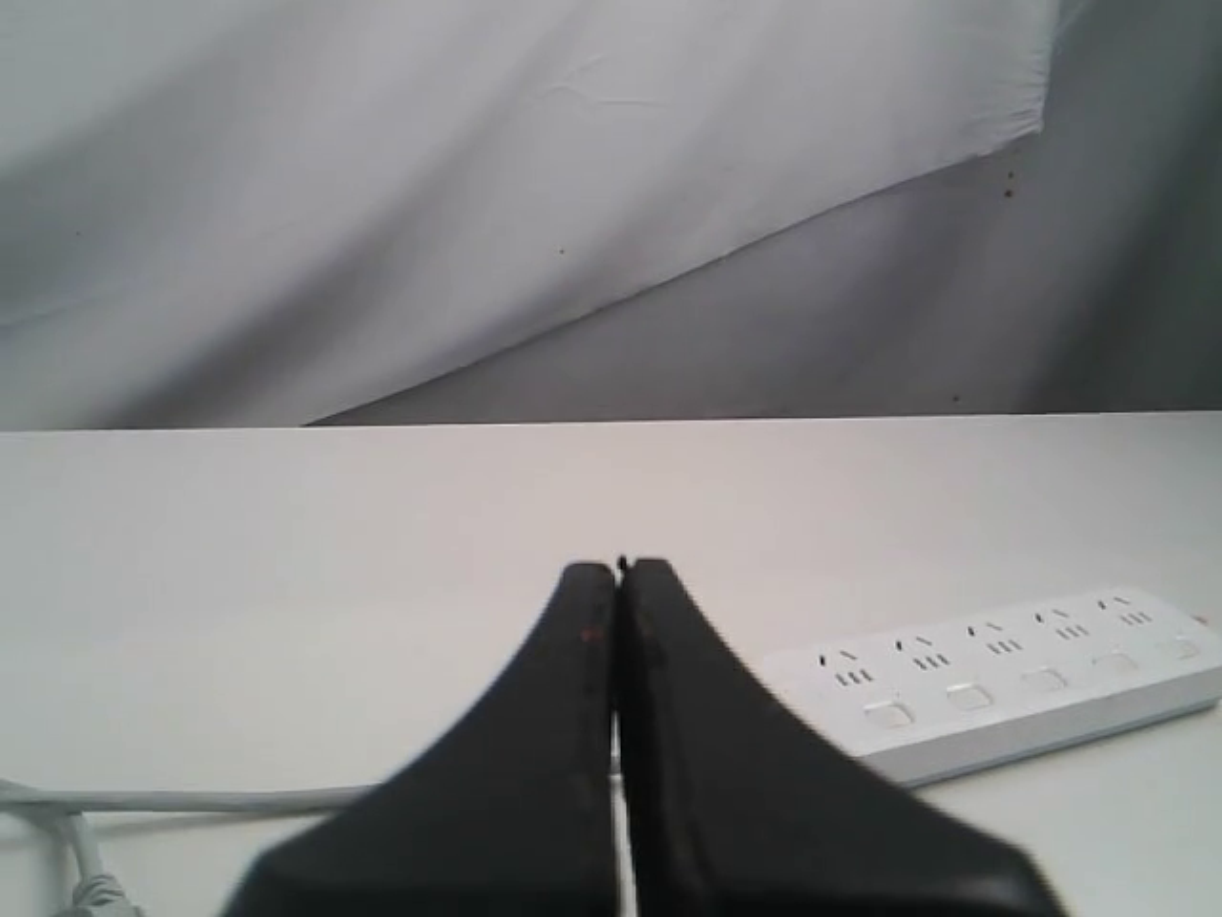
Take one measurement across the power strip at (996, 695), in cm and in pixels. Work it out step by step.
True span ≈ 7.4 cm
Edges: (980, 614), (1010, 761)
Apparent span = sqrt((1010 - 980)^2 + (761 - 614)^2) = 150 px
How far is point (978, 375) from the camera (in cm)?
109.1
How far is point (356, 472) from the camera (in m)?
0.627
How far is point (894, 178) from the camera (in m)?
0.953
